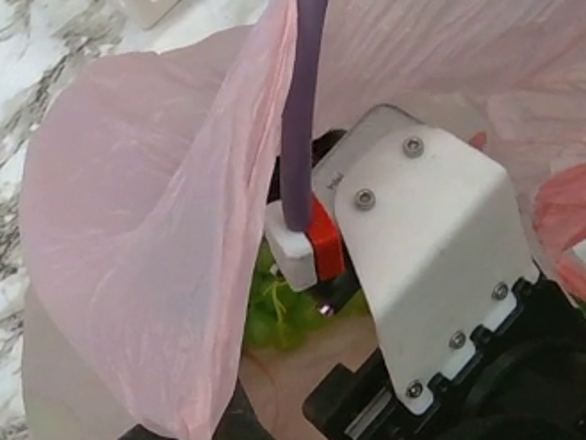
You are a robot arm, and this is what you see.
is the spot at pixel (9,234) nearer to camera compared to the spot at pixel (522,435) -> no
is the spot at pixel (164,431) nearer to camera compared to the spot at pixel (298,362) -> yes
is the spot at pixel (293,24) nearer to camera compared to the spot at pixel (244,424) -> no
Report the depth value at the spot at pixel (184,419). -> It's roughly 106 mm from the lens.
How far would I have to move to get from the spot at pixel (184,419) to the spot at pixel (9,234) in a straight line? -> approx 332 mm
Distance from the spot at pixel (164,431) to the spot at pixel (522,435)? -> That's roughly 116 mm.
